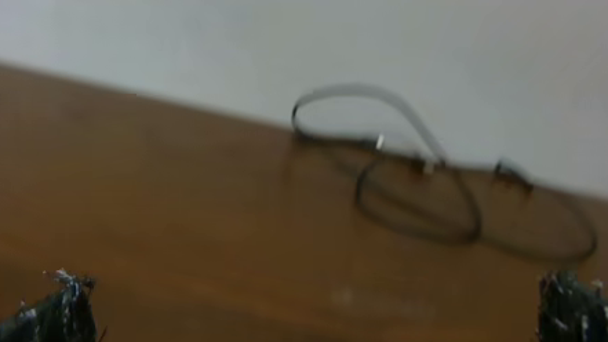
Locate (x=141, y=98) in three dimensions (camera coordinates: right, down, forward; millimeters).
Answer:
(-229, -102, 631)

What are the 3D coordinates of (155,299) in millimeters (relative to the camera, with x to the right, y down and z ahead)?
(-108, 94, 328)

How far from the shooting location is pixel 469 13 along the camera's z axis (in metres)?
0.542

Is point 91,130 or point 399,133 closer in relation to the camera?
point 91,130

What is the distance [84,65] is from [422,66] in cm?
46.9

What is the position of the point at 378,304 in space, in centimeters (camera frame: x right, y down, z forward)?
(6.0, 10.7, 36.1)

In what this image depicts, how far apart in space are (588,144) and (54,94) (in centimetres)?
72.2

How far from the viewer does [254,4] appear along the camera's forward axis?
56.8 centimetres

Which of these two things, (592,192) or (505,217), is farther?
(592,192)

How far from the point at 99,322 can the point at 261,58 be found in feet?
1.300

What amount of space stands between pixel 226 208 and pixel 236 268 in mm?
83

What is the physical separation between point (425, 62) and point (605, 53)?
21.9cm

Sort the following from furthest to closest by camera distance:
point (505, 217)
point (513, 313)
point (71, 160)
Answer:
1. point (505, 217)
2. point (71, 160)
3. point (513, 313)

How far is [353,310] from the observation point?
1.145 ft

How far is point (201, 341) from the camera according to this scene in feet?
0.996

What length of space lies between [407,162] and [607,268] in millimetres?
250

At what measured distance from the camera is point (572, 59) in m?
0.551

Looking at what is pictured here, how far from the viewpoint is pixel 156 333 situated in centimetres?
30.3

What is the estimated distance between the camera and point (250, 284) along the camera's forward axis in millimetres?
357

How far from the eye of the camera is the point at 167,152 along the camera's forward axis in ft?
1.683

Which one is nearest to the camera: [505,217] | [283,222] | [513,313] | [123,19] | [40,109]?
[513,313]

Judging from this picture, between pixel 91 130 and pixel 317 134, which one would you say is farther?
pixel 317 134

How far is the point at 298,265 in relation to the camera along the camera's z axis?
385 mm
